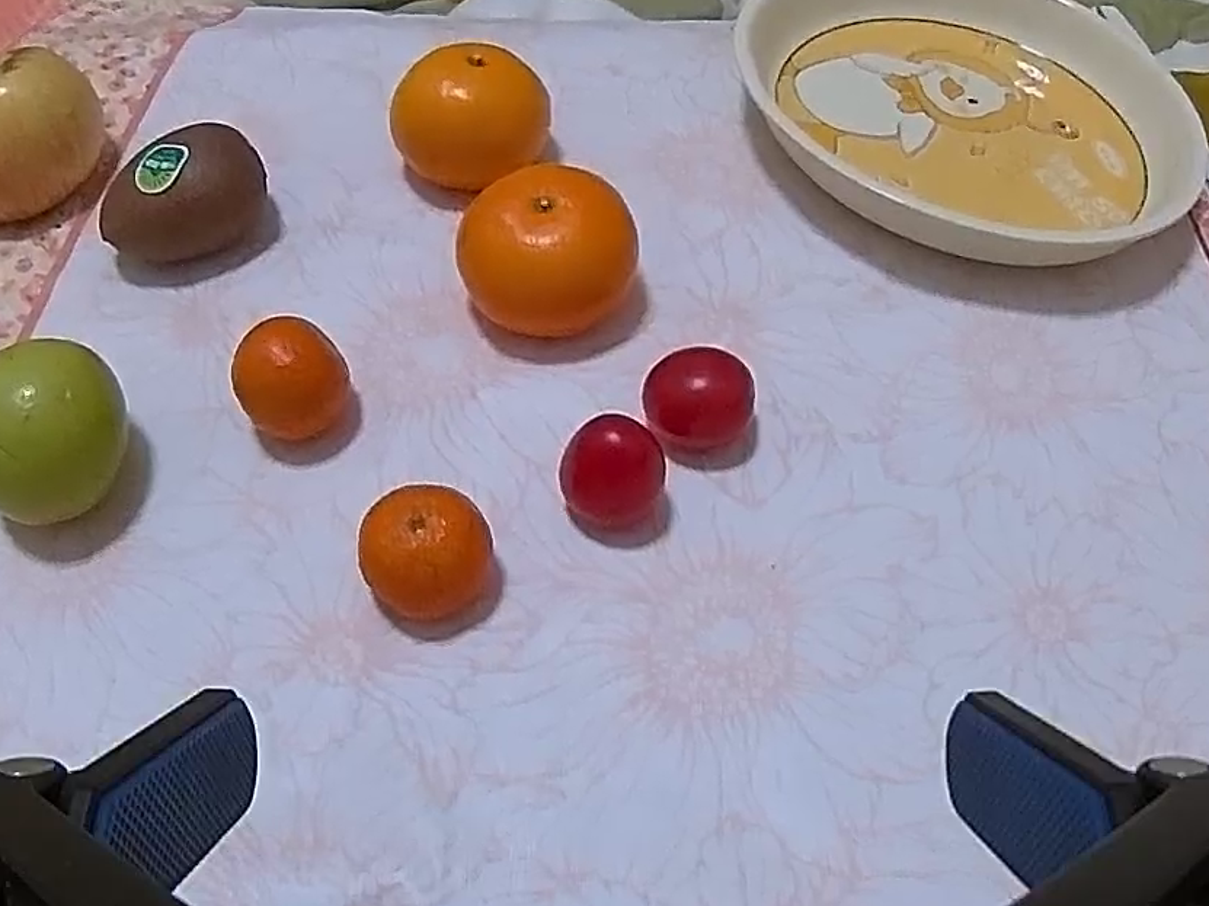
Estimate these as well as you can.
1. Any idea how wide the cherry tomato seen at 614,464 is?
Options: 1.5 cm | 2.9 cm | 5.6 cm
2.9 cm
2. How wide does the hand have to open to take the mandarin seen at 428,550?
Options: 1.8 cm | 7.4 cm | 0.9 cm | 3.7 cm
3.7 cm
3. Taking depth into account, what's the distance between the orange seen at 469,109 and the cherry tomato seen at 614,464?
Options: 24.0 cm | 15.5 cm
15.5 cm
